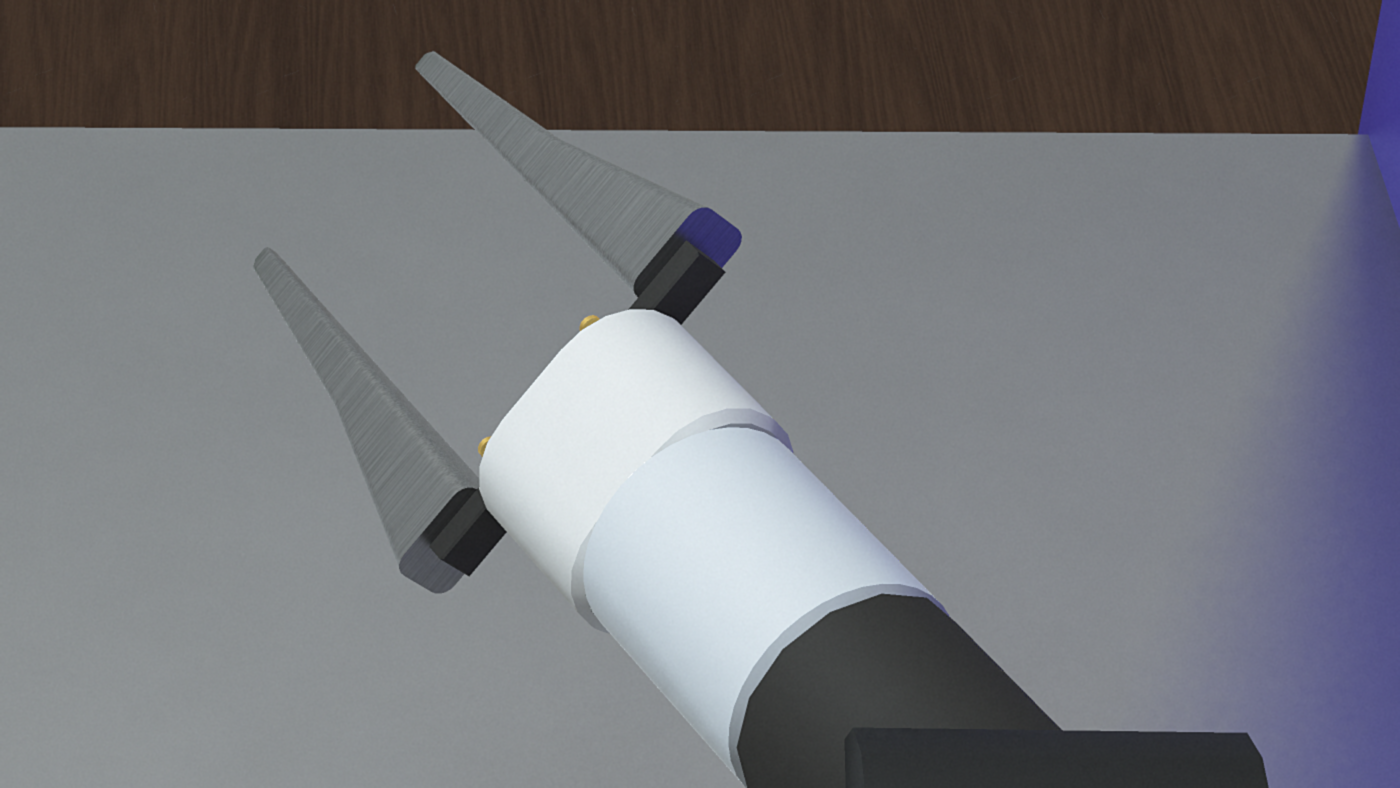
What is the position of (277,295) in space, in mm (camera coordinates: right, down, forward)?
(-98, -23, 1019)

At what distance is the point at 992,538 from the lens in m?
1.328

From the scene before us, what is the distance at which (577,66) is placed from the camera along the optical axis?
3058 millimetres

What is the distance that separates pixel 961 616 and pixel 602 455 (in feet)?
1.325

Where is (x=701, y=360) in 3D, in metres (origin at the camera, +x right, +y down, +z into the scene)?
(0.000, -0.007, 0.923)

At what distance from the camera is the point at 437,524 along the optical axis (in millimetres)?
951

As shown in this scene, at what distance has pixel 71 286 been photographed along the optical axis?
1.401 meters

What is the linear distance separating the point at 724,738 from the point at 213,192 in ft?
2.038

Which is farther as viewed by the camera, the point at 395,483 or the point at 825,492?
the point at 395,483

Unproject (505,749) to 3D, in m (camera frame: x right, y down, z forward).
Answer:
(-0.055, 0.101, 1.242)

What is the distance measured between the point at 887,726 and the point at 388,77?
7.339 feet

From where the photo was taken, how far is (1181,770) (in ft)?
2.638

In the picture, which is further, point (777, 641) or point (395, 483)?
point (395, 483)

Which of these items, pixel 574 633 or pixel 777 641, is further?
pixel 574 633

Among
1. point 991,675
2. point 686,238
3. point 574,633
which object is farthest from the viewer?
point 574,633

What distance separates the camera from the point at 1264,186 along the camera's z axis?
4.866 ft

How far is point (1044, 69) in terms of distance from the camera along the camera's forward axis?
308.8 centimetres

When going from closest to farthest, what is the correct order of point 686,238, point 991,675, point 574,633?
point 991,675
point 686,238
point 574,633

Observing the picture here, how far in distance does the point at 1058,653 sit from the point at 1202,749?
47.7cm

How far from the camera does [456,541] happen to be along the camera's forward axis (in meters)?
0.948

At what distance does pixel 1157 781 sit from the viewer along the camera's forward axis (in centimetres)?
80.1

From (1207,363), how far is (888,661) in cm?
58.1

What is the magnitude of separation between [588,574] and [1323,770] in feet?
1.358
